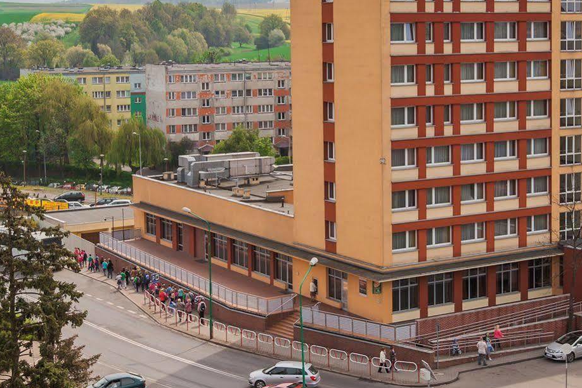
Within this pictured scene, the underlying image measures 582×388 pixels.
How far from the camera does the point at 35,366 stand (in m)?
29.4

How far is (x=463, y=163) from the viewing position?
185 feet

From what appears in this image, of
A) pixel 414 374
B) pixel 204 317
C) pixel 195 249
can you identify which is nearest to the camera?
pixel 414 374

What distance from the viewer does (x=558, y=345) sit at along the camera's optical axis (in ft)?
176

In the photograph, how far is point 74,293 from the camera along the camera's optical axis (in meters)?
30.6

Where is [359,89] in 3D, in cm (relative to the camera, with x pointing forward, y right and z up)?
(5493, 362, 551)

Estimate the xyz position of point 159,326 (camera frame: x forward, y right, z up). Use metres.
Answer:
(62.48, -7.72, -7.76)

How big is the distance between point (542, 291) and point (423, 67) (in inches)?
607

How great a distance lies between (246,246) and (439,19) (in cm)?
2171

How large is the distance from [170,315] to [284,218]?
9387 millimetres

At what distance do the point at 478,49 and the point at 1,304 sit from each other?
33.7 metres

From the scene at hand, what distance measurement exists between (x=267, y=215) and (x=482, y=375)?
60.2 feet

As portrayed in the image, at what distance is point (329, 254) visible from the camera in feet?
191

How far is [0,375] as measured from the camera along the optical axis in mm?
51260

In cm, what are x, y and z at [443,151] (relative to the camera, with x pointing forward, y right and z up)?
(5582, 821, 229)

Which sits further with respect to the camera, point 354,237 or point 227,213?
point 227,213

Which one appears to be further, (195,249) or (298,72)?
(195,249)

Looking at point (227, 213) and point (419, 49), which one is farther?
point (227, 213)

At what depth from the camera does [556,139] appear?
2320 inches

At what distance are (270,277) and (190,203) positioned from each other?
11.0 m

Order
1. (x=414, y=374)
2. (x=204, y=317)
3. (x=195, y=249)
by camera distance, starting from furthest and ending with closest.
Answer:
1. (x=195, y=249)
2. (x=204, y=317)
3. (x=414, y=374)

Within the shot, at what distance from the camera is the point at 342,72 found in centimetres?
5594

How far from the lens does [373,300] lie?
182 feet
